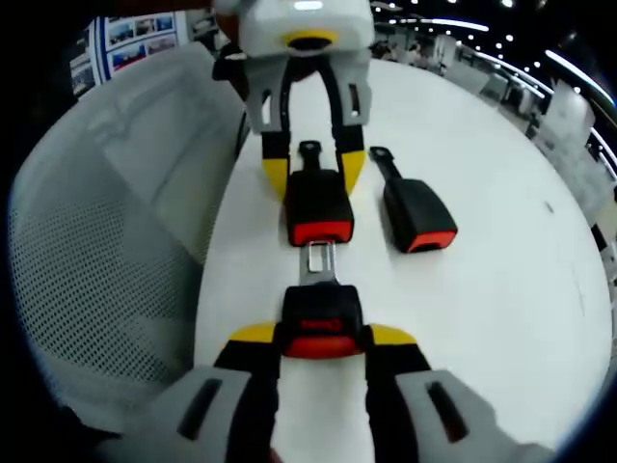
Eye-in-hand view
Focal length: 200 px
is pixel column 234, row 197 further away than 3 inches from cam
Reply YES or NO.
YES
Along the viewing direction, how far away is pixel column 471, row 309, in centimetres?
approx. 12.9 centimetres
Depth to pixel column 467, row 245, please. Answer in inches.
approx. 6.4 inches
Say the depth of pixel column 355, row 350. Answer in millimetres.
approx. 104 millimetres
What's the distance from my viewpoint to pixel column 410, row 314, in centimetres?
approx. 13.2 centimetres
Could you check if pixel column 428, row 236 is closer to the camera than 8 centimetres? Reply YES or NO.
NO
